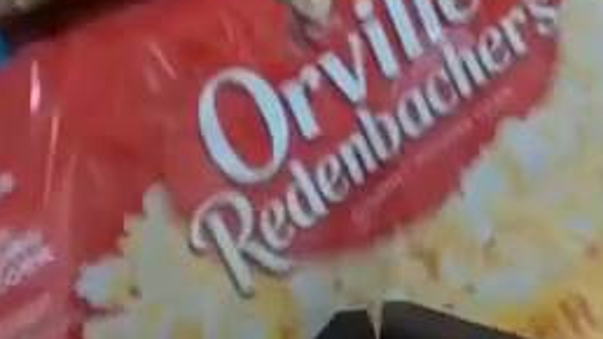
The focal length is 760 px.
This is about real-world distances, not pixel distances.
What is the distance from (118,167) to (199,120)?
0.014 meters

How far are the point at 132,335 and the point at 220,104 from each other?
3.7 centimetres

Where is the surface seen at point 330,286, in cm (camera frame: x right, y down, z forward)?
(0.4, 1.8, 11.5)

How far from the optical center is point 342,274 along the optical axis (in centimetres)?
11.6

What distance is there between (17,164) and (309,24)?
4.9 cm

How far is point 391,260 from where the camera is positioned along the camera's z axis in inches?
4.62

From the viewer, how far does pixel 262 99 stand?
117mm

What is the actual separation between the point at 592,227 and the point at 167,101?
7.1 cm

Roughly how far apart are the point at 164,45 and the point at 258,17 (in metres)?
0.015

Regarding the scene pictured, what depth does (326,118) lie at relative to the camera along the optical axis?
0.389 feet

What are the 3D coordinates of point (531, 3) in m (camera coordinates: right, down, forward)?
(0.038, -0.027, 0.127)

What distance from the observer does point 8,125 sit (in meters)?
0.111

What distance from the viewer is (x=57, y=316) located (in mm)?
108

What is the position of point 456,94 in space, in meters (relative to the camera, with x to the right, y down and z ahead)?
(0.025, -0.012, 0.123)

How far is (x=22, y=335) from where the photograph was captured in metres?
0.106

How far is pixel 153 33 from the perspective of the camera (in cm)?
11.7

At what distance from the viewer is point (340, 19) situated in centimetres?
12.1

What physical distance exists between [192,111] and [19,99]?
0.025 metres
